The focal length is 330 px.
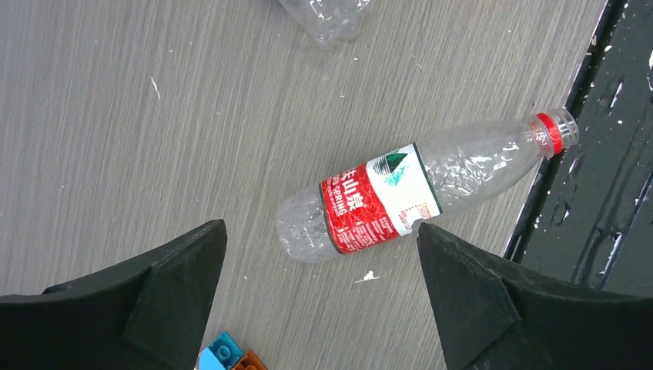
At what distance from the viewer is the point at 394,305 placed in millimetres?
305

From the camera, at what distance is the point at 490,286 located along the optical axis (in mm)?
82

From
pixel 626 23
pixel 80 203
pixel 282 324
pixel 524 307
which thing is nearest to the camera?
pixel 524 307

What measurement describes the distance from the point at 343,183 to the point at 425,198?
2.43 inches

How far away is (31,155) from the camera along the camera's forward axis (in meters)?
0.40

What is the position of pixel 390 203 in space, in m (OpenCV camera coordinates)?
(0.046, 0.013, 0.238)

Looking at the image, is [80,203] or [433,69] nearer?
[433,69]

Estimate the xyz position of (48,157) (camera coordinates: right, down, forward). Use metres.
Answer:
(-0.335, -0.034, 0.397)

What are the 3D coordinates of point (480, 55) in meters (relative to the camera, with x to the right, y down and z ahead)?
(0.126, -0.107, 0.271)

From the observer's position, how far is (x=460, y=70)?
27.5 centimetres

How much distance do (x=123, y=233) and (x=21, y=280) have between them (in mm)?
182

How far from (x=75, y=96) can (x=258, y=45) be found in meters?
0.23

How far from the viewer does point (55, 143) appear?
0.39 meters

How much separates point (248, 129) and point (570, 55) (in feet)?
0.92

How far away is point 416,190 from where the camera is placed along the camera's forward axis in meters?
0.23

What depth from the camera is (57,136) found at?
392 mm

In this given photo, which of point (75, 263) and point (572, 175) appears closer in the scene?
point (572, 175)

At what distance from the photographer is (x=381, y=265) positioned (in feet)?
1.00

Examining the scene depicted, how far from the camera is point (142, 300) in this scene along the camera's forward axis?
0.266 ft

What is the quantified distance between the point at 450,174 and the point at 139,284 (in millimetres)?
200

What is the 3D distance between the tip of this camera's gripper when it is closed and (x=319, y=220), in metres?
0.11

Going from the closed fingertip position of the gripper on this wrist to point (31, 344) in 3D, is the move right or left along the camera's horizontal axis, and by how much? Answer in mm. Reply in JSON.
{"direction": "left", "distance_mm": 46}

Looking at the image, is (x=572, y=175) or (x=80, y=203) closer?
(x=572, y=175)

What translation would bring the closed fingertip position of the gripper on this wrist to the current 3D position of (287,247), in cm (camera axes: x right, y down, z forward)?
(-2.8, 3.2, 12.0)

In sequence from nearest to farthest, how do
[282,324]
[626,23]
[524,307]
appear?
[524,307]
[626,23]
[282,324]

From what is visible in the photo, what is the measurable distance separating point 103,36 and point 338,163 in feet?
0.98

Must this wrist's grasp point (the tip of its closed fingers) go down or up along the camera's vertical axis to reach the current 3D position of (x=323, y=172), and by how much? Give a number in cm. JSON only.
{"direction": "up", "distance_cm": 3.1}
